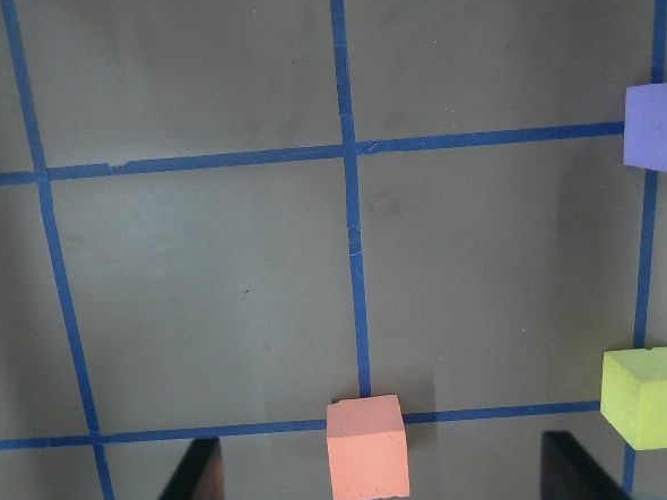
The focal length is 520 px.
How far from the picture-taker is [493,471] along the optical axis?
0.479 meters

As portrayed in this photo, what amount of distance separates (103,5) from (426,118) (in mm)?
254

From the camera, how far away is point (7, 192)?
0.422 m

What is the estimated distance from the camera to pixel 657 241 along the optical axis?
0.424 meters

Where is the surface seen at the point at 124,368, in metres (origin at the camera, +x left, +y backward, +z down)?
(0.182, -0.459, 0.103)

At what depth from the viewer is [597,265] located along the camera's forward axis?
430mm

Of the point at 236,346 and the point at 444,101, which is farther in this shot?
the point at 236,346

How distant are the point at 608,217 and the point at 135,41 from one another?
0.395 meters

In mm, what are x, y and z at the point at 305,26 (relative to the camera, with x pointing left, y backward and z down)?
(20, -389, -166)

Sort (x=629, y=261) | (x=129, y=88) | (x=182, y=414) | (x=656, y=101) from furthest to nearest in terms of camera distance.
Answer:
(x=182, y=414), (x=629, y=261), (x=129, y=88), (x=656, y=101)

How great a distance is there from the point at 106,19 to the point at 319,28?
0.157m

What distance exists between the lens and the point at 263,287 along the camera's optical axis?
439mm

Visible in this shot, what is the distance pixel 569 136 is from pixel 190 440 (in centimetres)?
41.5

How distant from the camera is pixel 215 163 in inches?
16.33

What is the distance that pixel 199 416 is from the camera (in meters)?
0.470

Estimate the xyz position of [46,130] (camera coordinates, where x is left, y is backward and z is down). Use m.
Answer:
(0.223, -0.410, -0.093)

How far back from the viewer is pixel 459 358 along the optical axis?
0.452 metres

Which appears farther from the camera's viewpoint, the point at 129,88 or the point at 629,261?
the point at 629,261

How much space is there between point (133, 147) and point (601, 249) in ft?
1.267

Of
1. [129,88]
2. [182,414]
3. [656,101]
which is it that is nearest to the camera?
[656,101]

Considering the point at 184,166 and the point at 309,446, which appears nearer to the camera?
the point at 184,166

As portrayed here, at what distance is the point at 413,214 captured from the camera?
1.385ft

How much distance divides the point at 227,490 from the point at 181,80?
1.195ft
